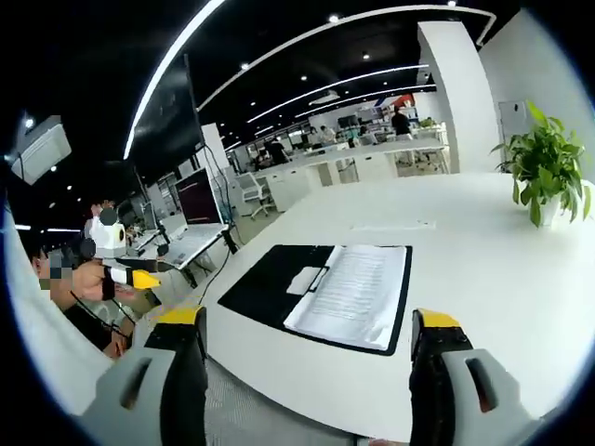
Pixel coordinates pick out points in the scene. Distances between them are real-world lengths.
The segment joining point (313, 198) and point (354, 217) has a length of 450 mm.
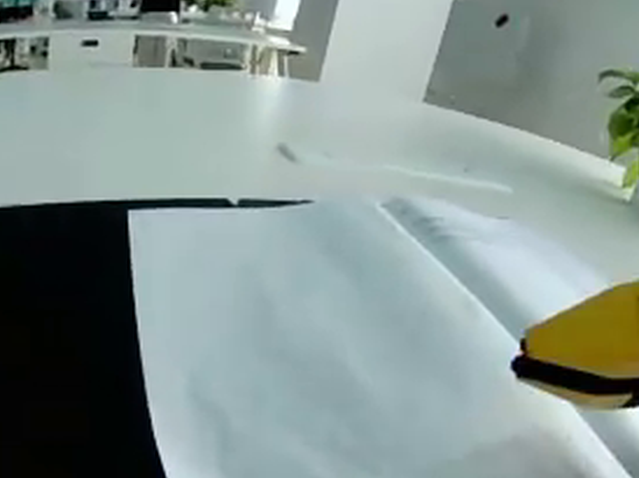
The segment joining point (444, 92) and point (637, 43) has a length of 1608 mm.
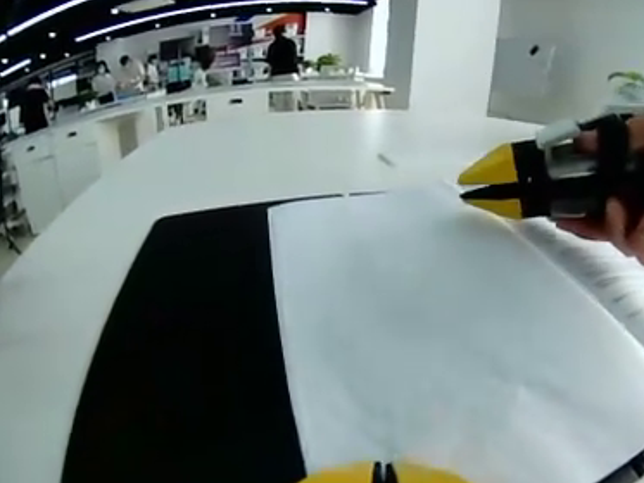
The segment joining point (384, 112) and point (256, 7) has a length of 6344 mm.
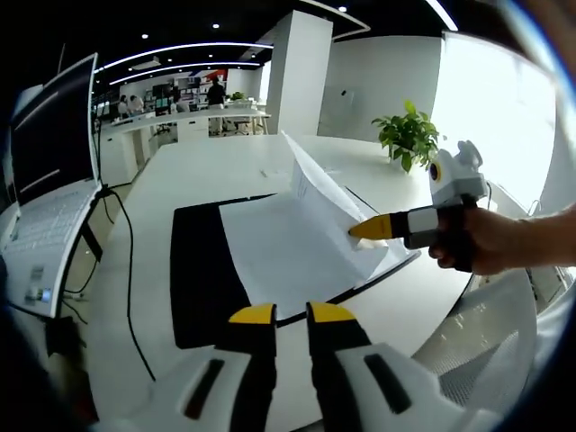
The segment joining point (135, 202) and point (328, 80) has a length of 3983 mm.
